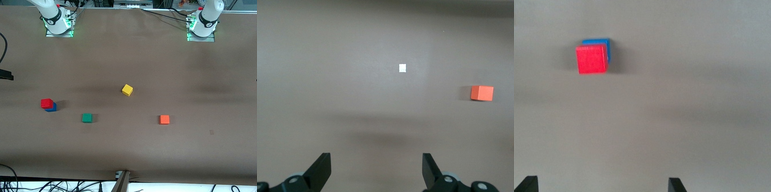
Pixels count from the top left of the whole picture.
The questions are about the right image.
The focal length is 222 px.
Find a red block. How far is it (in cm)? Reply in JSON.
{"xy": [592, 59], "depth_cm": 38.6}
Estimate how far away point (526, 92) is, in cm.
52.8
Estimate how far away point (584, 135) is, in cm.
56.3
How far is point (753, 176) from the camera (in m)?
0.586
